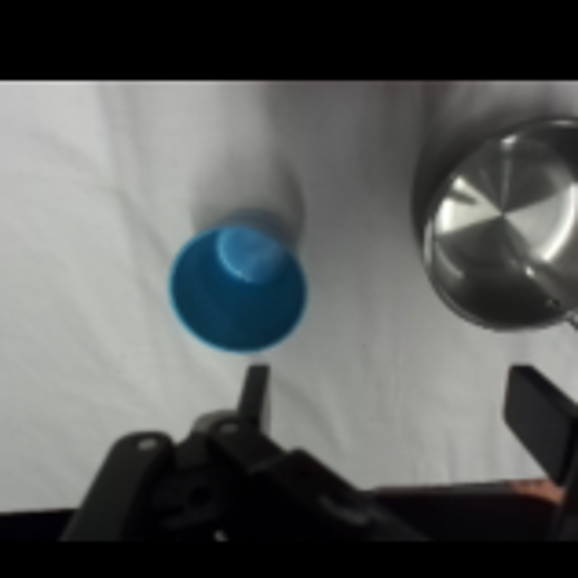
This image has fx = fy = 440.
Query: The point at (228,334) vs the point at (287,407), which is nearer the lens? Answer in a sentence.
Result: In the depth comparison of the point at (228,334) and the point at (287,407), the closer one is the point at (228,334).
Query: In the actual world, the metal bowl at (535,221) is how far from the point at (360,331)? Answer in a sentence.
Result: From the metal bowl at (535,221) to the point at (360,331) it is 5.9in.
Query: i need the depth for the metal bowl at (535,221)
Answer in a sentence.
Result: The z-distance from the camera to the metal bowl at (535,221) is 12.2in.
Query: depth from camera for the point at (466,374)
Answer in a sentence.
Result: From where the picture was taken, the point at (466,374) is about 14.3in away.
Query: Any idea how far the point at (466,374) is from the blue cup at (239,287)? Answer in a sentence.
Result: The segment joining the point at (466,374) and the blue cup at (239,287) has a length of 8.0in.
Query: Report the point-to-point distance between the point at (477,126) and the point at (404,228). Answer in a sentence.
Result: The point at (477,126) and the point at (404,228) sit about 3.2in from each other.
